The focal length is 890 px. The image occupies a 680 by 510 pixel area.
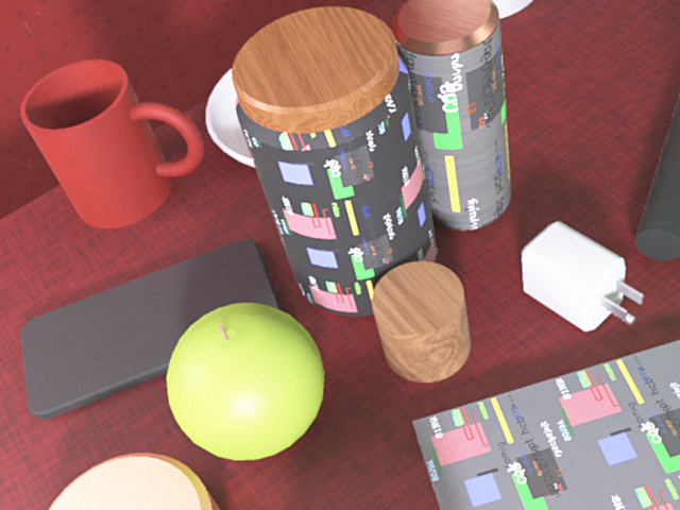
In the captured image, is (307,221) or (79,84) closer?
(307,221)

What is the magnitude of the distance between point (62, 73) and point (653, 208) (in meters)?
0.362

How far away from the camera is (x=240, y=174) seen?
58.9cm

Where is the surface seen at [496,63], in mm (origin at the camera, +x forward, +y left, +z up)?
(441, -77, 95)

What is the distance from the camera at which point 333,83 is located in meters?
0.390

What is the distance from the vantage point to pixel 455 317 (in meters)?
0.430

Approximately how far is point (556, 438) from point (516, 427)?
1.9 cm

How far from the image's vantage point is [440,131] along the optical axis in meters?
0.460

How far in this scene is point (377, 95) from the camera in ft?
1.284

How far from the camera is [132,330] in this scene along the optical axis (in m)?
0.508

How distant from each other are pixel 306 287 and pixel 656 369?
184mm

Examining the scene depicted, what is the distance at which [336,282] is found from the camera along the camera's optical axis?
1.532ft

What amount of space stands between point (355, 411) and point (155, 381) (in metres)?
0.116

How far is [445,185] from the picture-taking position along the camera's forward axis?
490 mm

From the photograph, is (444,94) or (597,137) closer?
(444,94)

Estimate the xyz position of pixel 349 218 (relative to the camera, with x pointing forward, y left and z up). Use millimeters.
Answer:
(428, -4, 18)
